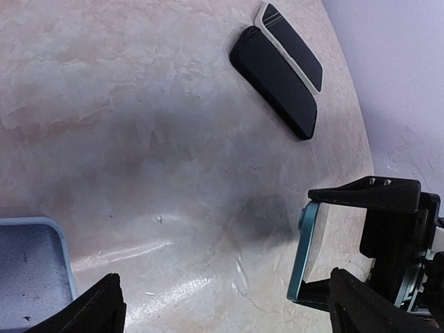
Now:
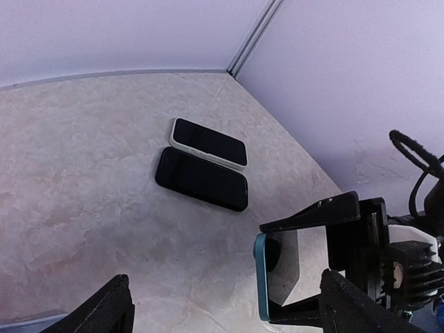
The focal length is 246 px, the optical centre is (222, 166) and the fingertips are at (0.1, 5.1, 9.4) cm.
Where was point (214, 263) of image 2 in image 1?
[263, 192]
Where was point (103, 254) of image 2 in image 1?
[131, 131]
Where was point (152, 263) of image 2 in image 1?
[195, 166]
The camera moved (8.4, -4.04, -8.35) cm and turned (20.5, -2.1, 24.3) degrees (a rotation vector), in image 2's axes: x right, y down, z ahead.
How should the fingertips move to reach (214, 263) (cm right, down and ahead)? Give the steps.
Match in image 1: (263, 192)
Lens distortion: small
Corrected for the turn = (263, 192) rotated by (-20.5, 2.1, -24.3) degrees = (304, 262)
Parallax in x = 304 − 214 = 90 px
Pixels from centre = 304 − 222 = 82 px
Depth = (focal length × move right − pixels from centre × move ahead) ÷ parallax = (246 × 8.4 − 82 × (-8.35)) ÷ 90 = (2066.4 − (-684.7)) ÷ 90 = 2751.1 ÷ 90 = 30.6 cm
Right of the camera ≈ -1.1 cm
Down from the camera ≈ 12.8 cm
From the fingertips = (right, down, depth) − fingertips = (-1.1, 12.8, 30.6) − (0.1, 5.1, 9.4) = (-1.2, 7.7, 21.2) cm
Would closing now pinch that exact spot? no
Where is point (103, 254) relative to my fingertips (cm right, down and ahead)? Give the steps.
Match in image 1: (131, 131)
Lens distortion: too large to triangulate
Depth ≈ 24.2 cm
Right of the camera ≈ -13.4 cm
Down from the camera ≈ 9.9 cm
From the fingertips = (right, down, depth) − fingertips = (-13.4, 9.9, 24.2) − (0.1, 5.1, 9.4) = (-13.5, 4.8, 14.8) cm
Would closing now pinch that exact spot? no
